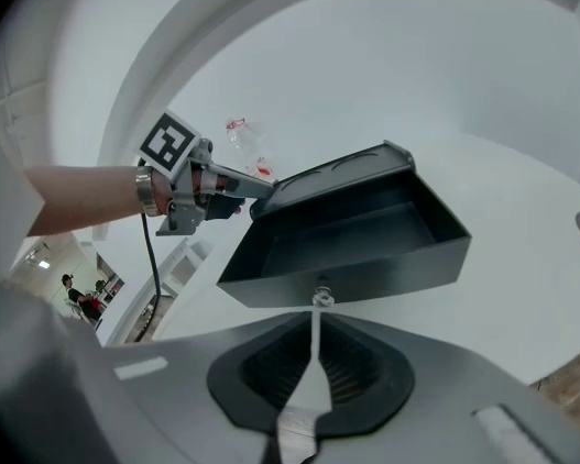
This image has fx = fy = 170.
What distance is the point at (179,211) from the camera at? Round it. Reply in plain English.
It's roughly 0.20 m from the lens.
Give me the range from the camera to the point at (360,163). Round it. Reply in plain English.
About 0.23 m from the camera.
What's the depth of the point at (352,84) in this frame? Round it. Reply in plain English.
0.37 m from the camera.
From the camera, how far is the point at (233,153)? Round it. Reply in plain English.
Maybe 0.54 m.
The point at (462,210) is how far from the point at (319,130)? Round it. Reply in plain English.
Close to 0.47 m.
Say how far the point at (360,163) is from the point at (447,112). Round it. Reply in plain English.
It's about 0.45 m.
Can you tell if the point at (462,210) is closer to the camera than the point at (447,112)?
Yes.
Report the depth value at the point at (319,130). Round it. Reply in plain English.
Close to 0.48 m.
